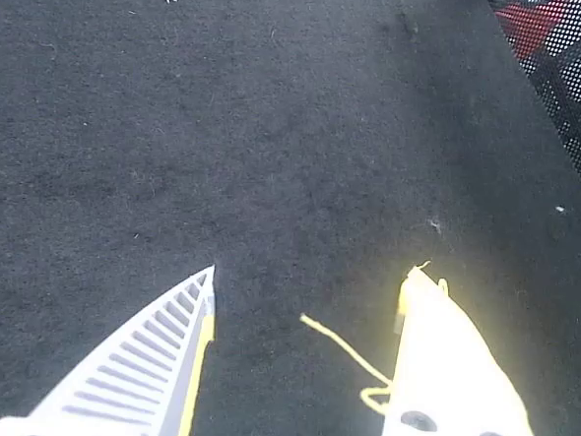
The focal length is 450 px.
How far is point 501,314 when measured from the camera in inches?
11.63

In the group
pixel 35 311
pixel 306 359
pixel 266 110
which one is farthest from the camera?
pixel 266 110

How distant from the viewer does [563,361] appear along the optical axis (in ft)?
0.998

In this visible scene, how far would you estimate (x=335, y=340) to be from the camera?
0.789 ft

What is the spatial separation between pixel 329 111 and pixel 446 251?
119 mm

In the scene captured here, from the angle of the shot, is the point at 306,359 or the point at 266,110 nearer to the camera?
the point at 306,359

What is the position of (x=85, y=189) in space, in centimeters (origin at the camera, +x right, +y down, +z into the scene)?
(-9.8, -1.4, 21.1)

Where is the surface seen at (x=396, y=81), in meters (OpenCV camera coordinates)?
(0.079, -0.103, 0.340)

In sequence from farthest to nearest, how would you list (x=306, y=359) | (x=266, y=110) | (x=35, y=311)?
(x=266, y=110)
(x=306, y=359)
(x=35, y=311)

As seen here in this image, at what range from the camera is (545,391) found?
0.947 ft

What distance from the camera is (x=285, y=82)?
0.957 ft

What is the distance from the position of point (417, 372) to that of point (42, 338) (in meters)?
0.156

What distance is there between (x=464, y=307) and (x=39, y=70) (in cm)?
27.8

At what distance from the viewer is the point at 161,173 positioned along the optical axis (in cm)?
23.1

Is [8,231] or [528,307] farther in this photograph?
[528,307]

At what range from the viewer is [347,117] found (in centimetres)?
30.3

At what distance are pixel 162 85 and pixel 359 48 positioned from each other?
0.158m

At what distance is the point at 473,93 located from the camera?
0.374 m

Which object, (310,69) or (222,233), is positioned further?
(310,69)

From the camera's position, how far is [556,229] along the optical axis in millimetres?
351

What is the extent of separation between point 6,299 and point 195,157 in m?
0.112

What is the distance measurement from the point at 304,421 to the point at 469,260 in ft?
0.507

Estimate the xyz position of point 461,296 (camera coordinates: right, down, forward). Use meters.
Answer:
(0.107, 0.050, 0.288)
